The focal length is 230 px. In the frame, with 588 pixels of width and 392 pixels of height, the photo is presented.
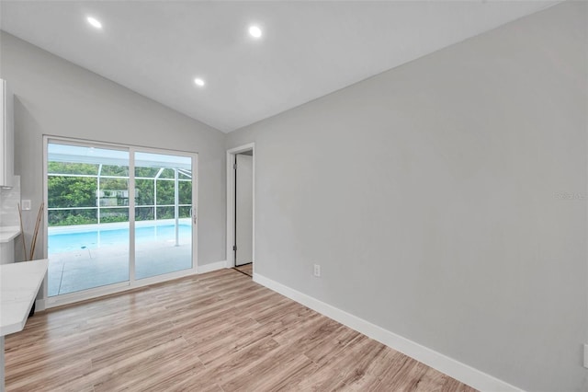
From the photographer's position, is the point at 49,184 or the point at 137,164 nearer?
the point at 49,184

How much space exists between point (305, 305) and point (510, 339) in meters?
1.86

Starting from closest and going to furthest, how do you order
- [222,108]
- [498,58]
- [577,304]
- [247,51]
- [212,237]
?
[577,304]
[498,58]
[247,51]
[222,108]
[212,237]

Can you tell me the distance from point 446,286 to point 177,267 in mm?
3683

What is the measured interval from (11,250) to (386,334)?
3.82m

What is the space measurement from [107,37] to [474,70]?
10.6 feet

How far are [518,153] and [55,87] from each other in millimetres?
4503

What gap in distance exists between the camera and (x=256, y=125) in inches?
140

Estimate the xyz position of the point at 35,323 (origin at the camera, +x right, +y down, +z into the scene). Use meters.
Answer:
(-2.66, 1.31, 2.41)

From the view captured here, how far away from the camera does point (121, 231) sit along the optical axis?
3.30 meters

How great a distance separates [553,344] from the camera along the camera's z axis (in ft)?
4.50

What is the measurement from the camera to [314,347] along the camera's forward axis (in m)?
2.06

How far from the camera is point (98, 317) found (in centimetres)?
255

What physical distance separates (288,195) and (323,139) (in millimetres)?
859

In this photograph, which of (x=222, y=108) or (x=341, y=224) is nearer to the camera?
(x=341, y=224)

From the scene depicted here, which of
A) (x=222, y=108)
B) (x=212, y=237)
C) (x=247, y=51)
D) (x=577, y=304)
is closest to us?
(x=577, y=304)

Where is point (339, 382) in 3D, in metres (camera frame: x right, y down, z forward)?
(0.33, 1.33, 1.68)

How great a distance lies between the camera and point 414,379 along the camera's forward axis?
1.70m

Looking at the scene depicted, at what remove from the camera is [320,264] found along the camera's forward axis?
8.83ft

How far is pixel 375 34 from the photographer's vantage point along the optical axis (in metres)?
1.76

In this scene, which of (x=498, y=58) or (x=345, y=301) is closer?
(x=498, y=58)

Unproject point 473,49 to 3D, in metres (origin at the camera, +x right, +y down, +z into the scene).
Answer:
(1.25, -1.02, 1.64)

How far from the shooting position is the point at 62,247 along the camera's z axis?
3.02 meters
